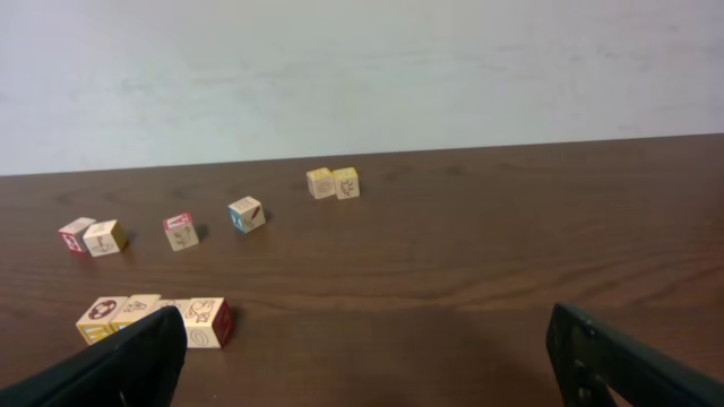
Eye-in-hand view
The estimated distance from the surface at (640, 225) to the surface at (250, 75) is 542 millimetres.
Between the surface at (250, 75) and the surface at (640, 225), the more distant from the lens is the surface at (250, 75).
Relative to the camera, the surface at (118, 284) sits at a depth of 383 millimetres.
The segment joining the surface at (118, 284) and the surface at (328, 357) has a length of 252 millimetres.
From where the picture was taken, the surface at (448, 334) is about 293 millimetres away.
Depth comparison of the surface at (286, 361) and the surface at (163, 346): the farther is the surface at (286, 361).
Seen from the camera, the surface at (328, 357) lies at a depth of 285 millimetres.
